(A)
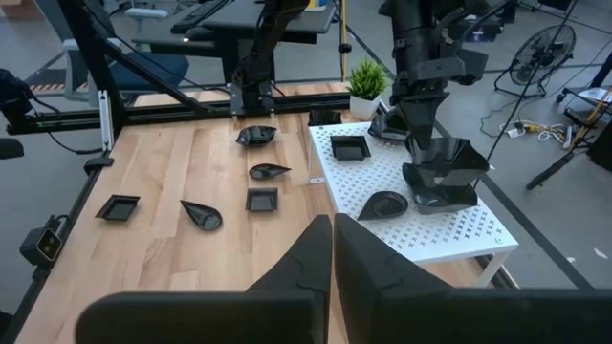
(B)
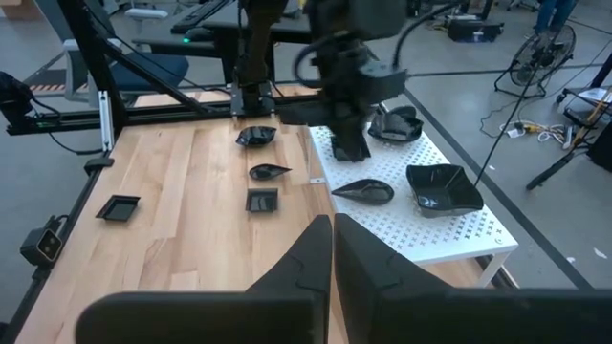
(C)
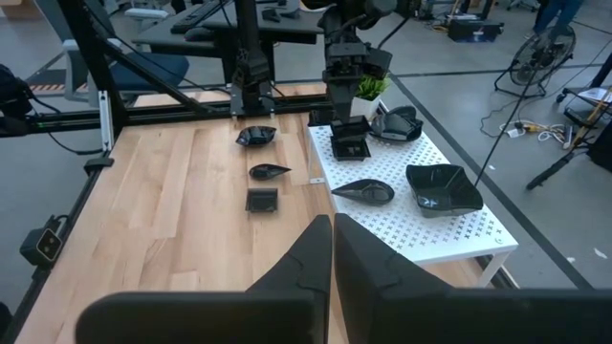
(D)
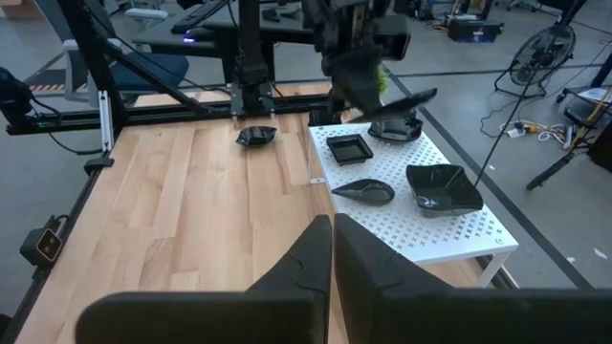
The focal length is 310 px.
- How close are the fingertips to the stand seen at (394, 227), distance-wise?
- 33.3 cm
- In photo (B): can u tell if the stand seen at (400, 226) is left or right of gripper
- right
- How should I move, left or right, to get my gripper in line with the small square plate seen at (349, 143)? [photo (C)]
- right
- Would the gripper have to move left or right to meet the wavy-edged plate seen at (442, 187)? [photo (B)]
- right
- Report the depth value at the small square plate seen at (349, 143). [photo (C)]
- 54.8 cm
